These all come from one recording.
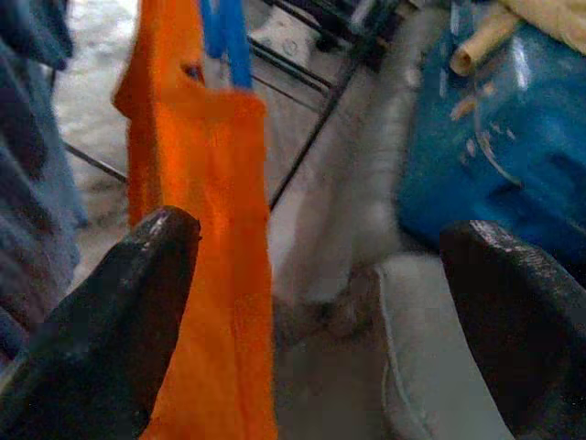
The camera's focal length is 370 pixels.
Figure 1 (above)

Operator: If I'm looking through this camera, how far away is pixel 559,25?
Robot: 488 mm
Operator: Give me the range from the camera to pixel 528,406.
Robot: 67 mm
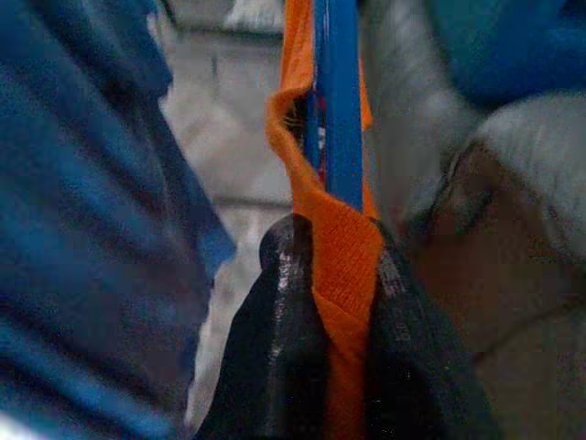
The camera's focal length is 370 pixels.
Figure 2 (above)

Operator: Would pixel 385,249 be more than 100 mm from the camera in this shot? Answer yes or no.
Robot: no
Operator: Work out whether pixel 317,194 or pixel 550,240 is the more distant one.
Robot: pixel 550,240
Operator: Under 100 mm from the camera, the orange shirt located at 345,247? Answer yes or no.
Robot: yes
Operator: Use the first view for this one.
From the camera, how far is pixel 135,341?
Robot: 64 mm
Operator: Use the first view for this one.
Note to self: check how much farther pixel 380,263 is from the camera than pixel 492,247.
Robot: 439 mm
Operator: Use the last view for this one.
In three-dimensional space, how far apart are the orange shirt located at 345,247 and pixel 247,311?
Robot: 20 mm
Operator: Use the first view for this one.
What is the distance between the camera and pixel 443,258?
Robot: 100 mm
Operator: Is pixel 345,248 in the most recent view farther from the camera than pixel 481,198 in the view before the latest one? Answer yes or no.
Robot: no
